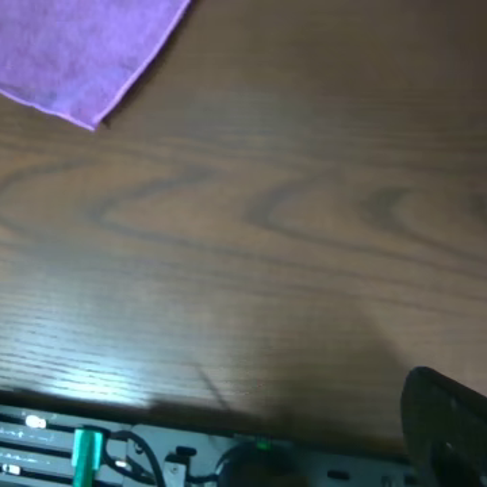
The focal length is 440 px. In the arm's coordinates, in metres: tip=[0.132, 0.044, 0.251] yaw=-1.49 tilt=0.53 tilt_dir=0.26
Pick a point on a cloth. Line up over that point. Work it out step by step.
Cloth: at (58, 53)
Spot straight below the gripper: (217, 314)
Error right in the image: about -0.140 m
Error up in the image: about 0.226 m
Image right, in the arm's axes = (cos(yaw), sin(yaw)) = (cos(-1.49), sin(-1.49)) = (0.081, -0.997)
Image up, in the arm's axes = (-sin(yaw), cos(yaw)) = (0.997, 0.081)
Move = error right * image right + error up * image up = -0.140 * (0.081, -0.997) + 0.226 * (0.997, 0.081) = (0.214, 0.158) m
Goal = tip + move = (0.132, 0.044) + (0.214, 0.158) = (0.346, 0.202) m
Distance to move = sqrt(0.214^2 + 0.158^2) = 0.266 m
Already lined up (within 0.02 m)? 0.266 >= 0.02, so no
